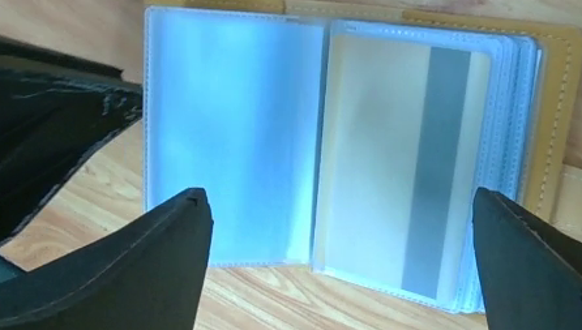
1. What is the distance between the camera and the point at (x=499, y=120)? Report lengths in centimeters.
16.8 centimetres
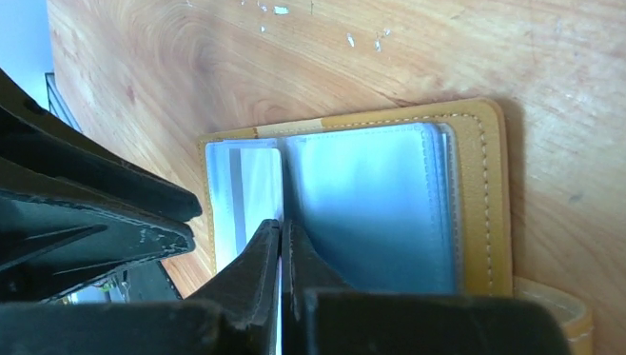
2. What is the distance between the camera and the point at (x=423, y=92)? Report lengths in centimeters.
11.1 centimetres
